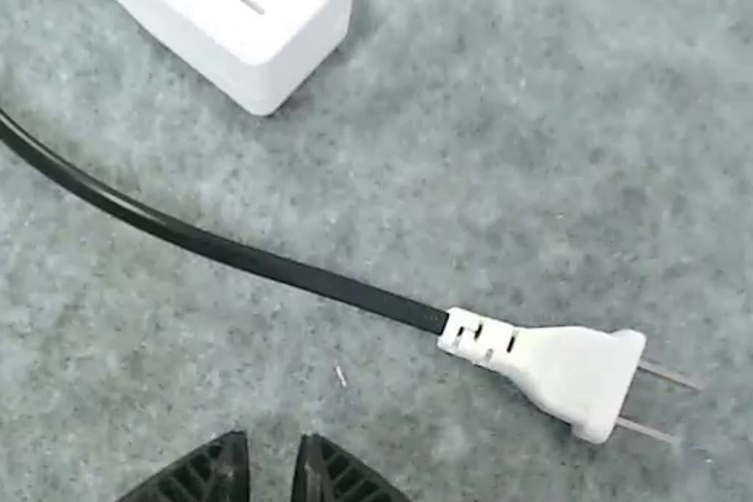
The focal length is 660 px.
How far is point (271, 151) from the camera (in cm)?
14.3
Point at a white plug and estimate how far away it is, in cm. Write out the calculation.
Location: (575, 371)
Edge pixels: (561, 419), (573, 326)
Size in pixels = √((573 − 561)² + (419 − 326)²) = 94 px
Physical size ≈ 1.9 cm
Distance = focal length × physical size ÷ size in pixels = 660 × 1.9 ÷ 94 = 13.3 cm
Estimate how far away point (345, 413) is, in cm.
14.1
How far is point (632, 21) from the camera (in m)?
0.16
